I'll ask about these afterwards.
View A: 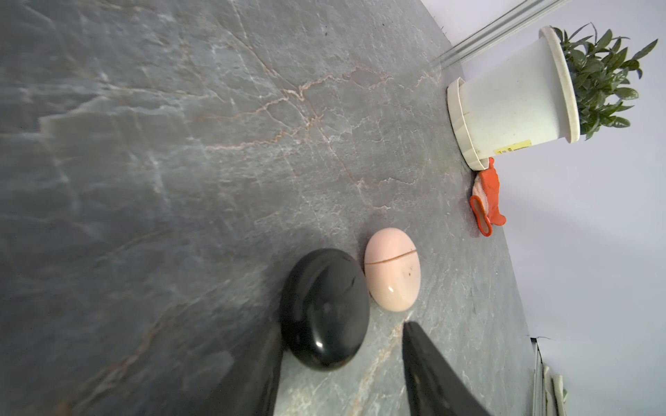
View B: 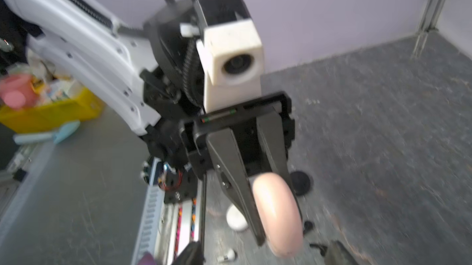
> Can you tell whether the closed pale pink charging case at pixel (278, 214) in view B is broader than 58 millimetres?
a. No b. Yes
a
